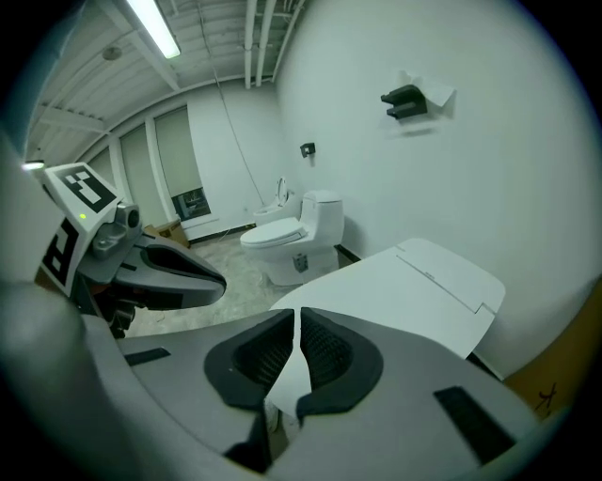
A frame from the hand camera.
Does the spot at (248, 198) or the spot at (281, 197) sit farther from the camera?
[a] the spot at (281, 197)
[b] the spot at (248, 198)
[b]
Does the spot at (199, 226) or the spot at (226, 124) sit farther from the camera?
[a] the spot at (226, 124)
[b] the spot at (199, 226)
[b]
Does the spot at (190, 132) or the spot at (231, 274) sit farther from the camera?
[a] the spot at (231, 274)
[b] the spot at (190, 132)
[b]
